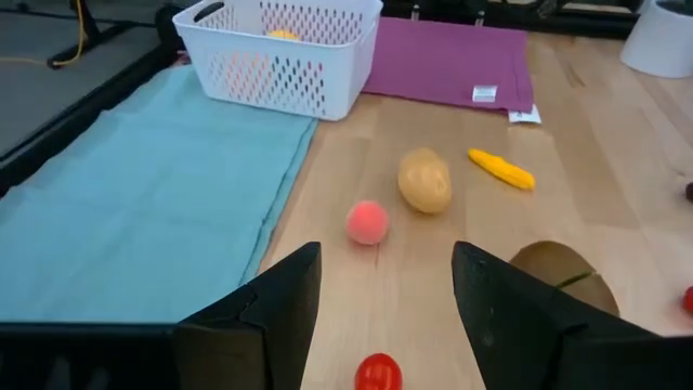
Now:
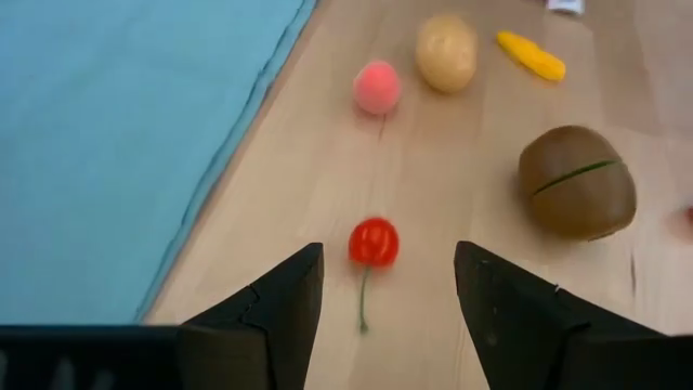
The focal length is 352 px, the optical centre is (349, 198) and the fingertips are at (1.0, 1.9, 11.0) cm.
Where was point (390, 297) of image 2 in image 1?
out of view
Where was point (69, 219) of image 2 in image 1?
out of view
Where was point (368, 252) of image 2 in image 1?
out of view
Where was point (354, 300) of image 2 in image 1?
out of view
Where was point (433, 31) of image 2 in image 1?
[411, 165]
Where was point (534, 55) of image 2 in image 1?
[503, 168]
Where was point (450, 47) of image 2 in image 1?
[427, 176]
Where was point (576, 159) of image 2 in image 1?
[554, 275]
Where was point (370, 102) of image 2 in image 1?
[363, 235]
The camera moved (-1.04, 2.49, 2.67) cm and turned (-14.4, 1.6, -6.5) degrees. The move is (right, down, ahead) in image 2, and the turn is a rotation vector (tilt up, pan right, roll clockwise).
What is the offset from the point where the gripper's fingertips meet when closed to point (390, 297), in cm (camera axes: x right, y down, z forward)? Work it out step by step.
Match in image 1: out of view, so can't triangulate
Depth ≈ 17.5 cm
Right of the camera = (x - centre x) × depth / focal length = (390 - 349) × 17.5 / 352 = 2.0 cm
Down from the camera = (y - centre y) × depth / focal length = (297 - 198) × 17.5 / 352 = 4.9 cm
Offset = (right, down, depth) - fingertips = (2.0, 4.9, 17.5) - (1.0, 1.9, 11.0) = (1.0, 3.0, 6.5) cm
Between the fingers? no
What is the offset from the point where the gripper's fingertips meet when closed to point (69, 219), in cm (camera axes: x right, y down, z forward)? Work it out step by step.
Match in image 1: out of view, so can't triangulate
Depth ≈ 16.9 cm
Right of the camera ≈ -13.6 cm
Down from the camera ≈ 1.0 cm
Offset = (right, down, depth) - fingertips = (-13.6, 1.0, 16.9) - (1.0, 1.9, 11.0) = (-14.6, -0.9, 5.9) cm
Between the fingers? no
